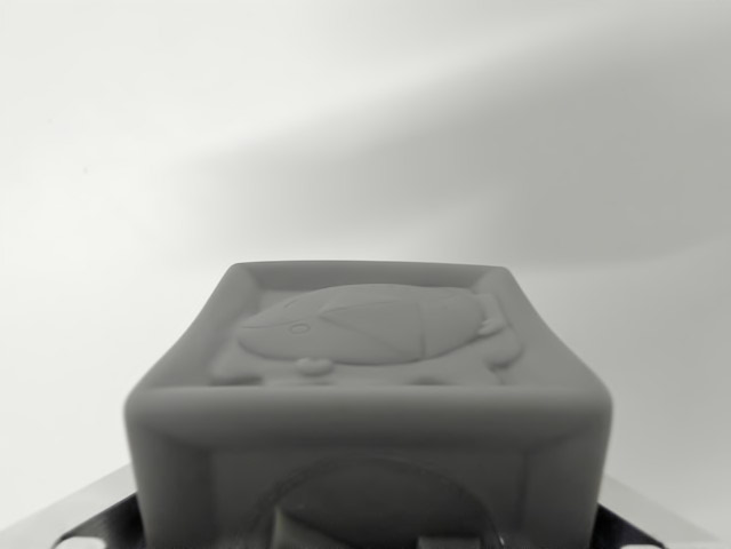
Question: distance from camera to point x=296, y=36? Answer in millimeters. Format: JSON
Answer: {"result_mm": 195}

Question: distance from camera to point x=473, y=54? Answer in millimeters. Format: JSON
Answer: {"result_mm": 197}

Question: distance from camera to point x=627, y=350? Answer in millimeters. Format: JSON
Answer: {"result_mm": 229}

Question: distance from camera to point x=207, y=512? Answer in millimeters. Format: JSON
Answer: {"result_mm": 74}

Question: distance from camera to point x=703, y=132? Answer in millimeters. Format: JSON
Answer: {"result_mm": 205}

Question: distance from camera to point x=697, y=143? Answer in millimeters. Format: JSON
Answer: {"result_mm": 206}

